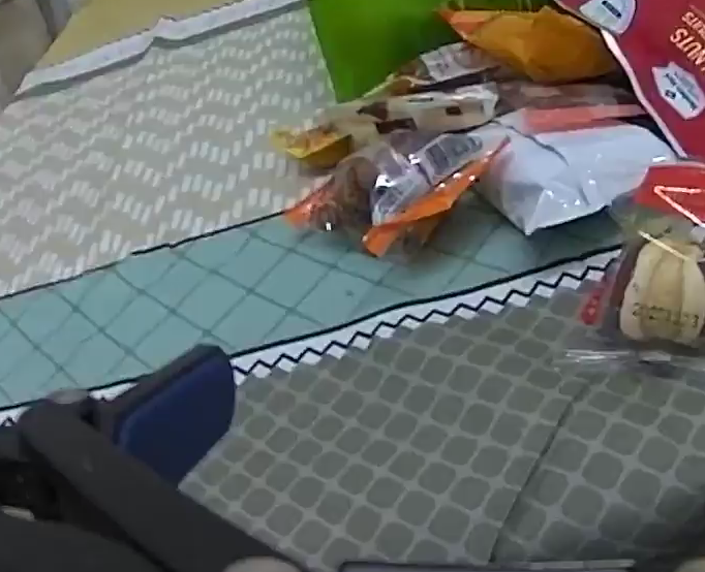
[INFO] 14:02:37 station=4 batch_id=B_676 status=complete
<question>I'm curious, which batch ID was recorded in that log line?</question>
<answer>The batch ID recorded is B_676.</answer>
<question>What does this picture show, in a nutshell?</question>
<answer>It shows a gripper near a pile of colourful packaged snacks lying on a patterned cloth.</answer>
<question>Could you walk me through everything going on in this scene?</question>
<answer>Several shiny packets, in orange, white, green and red, are piled together on a surface covered with patterned cloth. The cloth has a grey section with rounded squares, a zigzag border, a teal band with crossing lines and a beige section with pale dashes. Part of a dark gripper with a blue pad reaches in from the lower left.</answer>
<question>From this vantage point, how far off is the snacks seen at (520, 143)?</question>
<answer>Around 29.4 cm.</answer>
